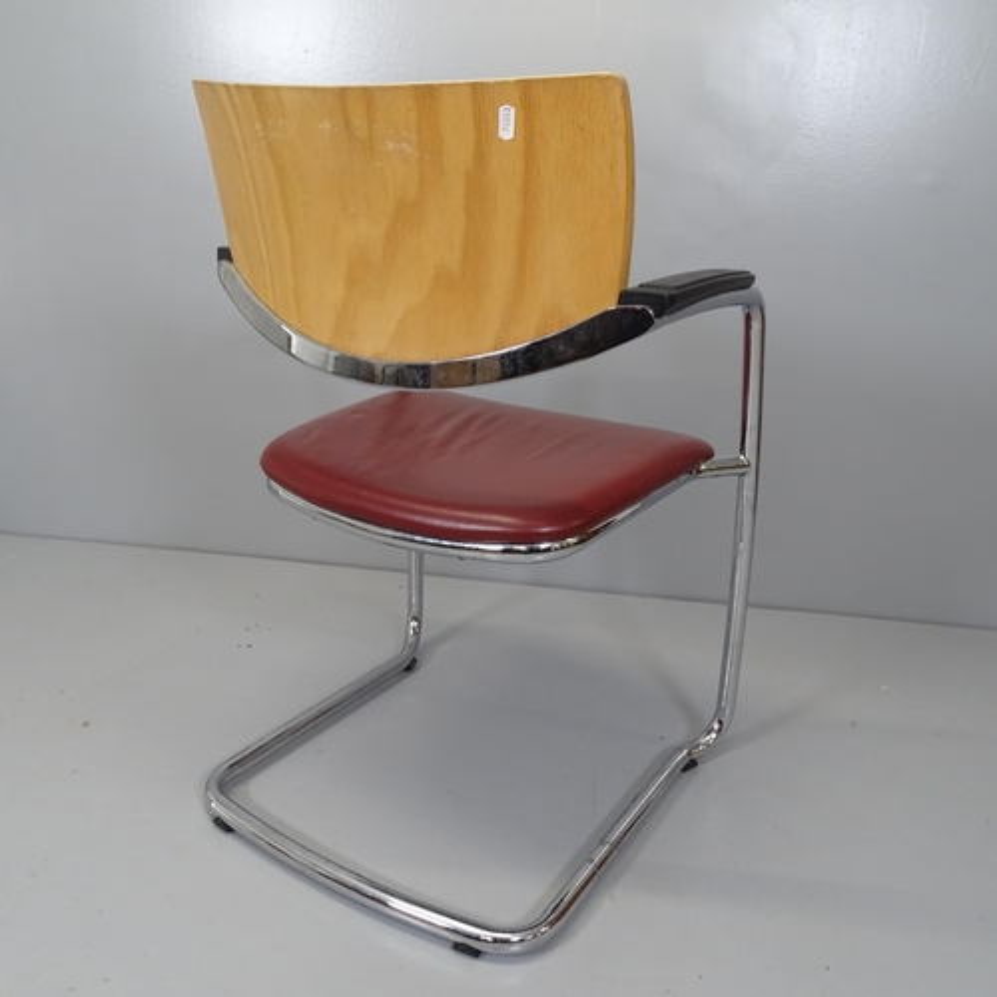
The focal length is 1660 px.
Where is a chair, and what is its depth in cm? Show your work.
Pixel: (435, 314)
Edge pixels: (423, 86), (531, 948)
Size in the image = sqrt((531 - 423)^2 + (948 - 86)^2) = 869 px
Actual size: about 84.8 cm
Depth = focal length * actual size / size in the image = 1660 * 84.8 / 869 = 162.0 cm
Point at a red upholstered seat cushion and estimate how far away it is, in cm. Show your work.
Pixel: (477, 467)
Edge pixels: (262, 459), (704, 459)
Size in the image = 704 - 262 = 442 px
Actual size: about 47.2 cm
Depth = focal length * actual size / size in the image = 1660 * 47.2 / 442 = 177.3 cm
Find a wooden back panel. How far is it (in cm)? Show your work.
Pixel: (425, 206)
Edge pixels: (222, 202), (629, 214)
Size in the image = sqrt((629 - 222)^2 + (214 - 202)^2) = 407 px
Actual size: about 38.5 cm
Depth = focal length * actual size / size in the image = 1660 * 38.5 / 407 = 157.0 cm
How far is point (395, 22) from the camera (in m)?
2.36
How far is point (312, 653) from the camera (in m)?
2.38
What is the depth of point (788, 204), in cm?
231.5
